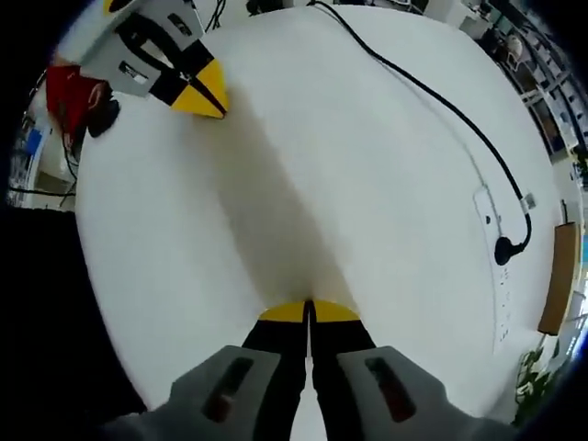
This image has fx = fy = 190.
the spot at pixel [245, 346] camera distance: 6.1 cm.
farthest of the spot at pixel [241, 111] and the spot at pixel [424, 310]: The spot at pixel [241, 111].
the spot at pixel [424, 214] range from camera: 15.8 cm.
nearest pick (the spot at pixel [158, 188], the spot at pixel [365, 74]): The spot at pixel [158, 188].
